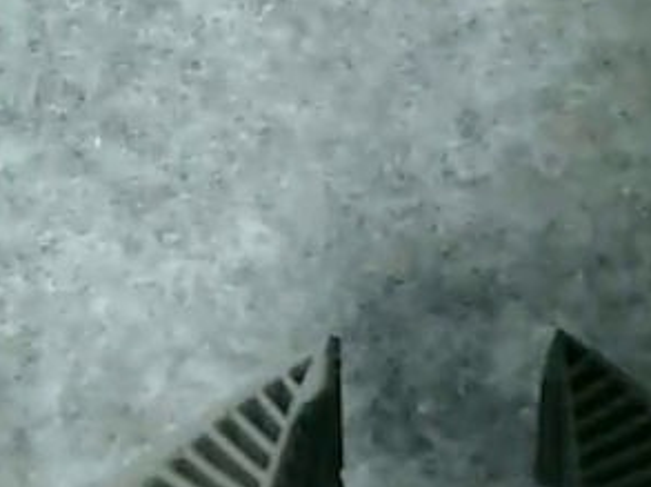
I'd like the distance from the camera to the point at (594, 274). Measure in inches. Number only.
5.4

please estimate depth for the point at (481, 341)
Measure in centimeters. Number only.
13.8

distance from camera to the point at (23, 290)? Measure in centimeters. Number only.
14.6

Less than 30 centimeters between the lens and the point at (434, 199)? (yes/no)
Yes

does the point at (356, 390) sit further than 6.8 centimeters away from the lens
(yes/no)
Yes

